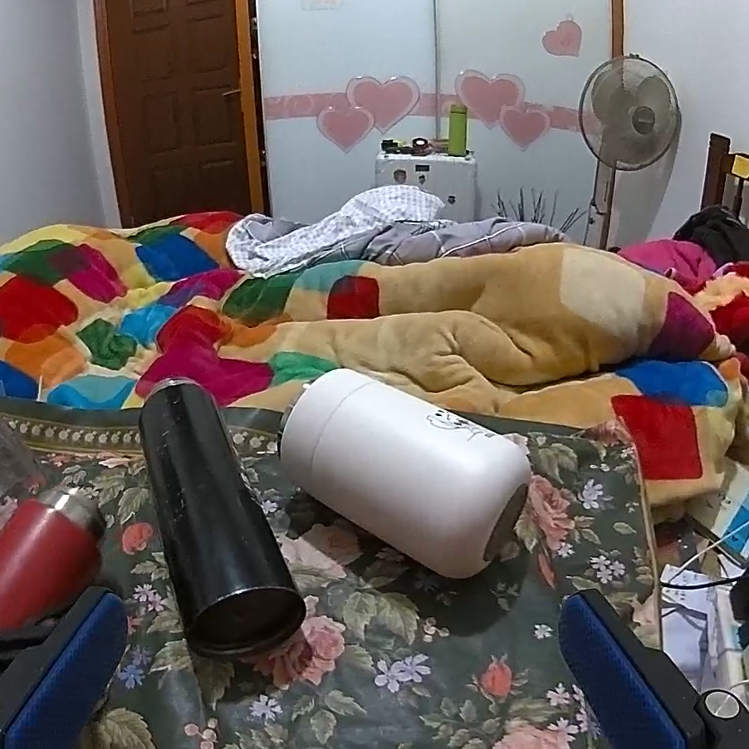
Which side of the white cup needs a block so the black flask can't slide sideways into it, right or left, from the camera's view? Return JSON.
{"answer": "left"}
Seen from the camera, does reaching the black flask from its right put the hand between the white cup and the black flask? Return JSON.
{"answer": "yes"}
